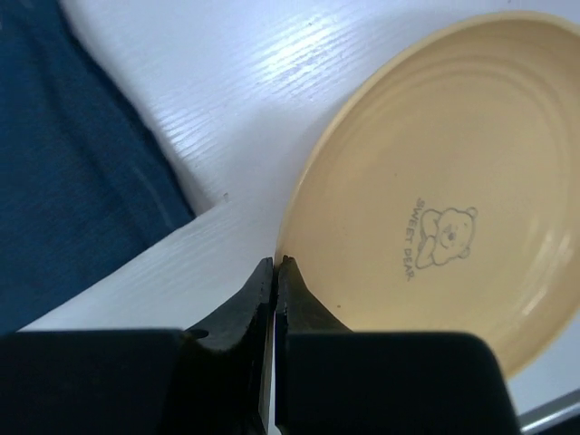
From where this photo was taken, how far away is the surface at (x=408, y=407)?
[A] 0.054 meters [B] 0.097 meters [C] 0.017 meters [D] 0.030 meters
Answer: D
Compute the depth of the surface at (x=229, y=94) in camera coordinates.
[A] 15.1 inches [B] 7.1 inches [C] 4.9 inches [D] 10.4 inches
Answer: B
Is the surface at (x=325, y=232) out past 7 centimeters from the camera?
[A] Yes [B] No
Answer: A
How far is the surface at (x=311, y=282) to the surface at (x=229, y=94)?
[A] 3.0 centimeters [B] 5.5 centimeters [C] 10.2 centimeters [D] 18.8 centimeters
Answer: C
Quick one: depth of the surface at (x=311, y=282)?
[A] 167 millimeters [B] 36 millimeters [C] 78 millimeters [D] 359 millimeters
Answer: A
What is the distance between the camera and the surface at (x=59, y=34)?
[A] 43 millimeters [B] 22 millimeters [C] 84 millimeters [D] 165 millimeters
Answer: D
